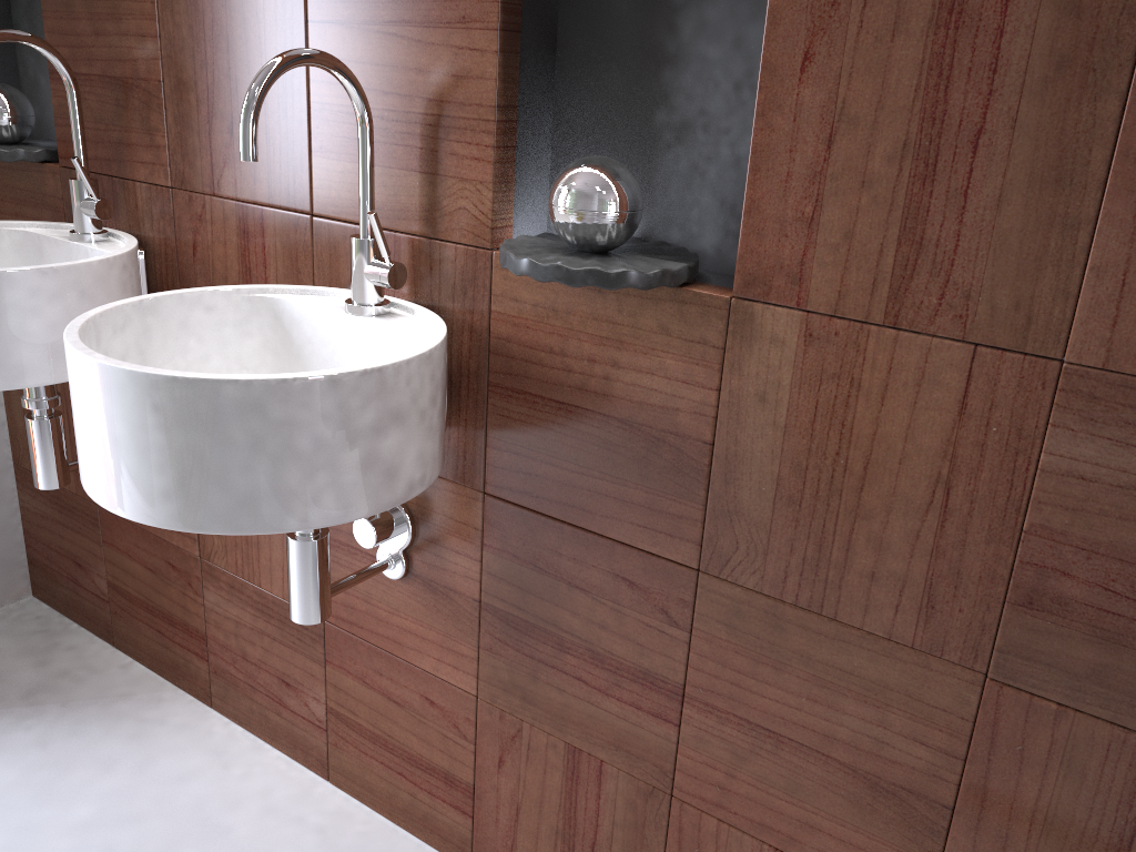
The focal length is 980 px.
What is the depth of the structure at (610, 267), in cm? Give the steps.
Edge pixels: (498, 257), (698, 268)
Actual span: about 22.2 cm
Apparent span = sqrt((698 - 498)^2 + (268 - 257)^2) = 200 px
Distance from the camera = focal length * actual span / apparent span = 980 * 22.2 / 200 = 108.8 cm
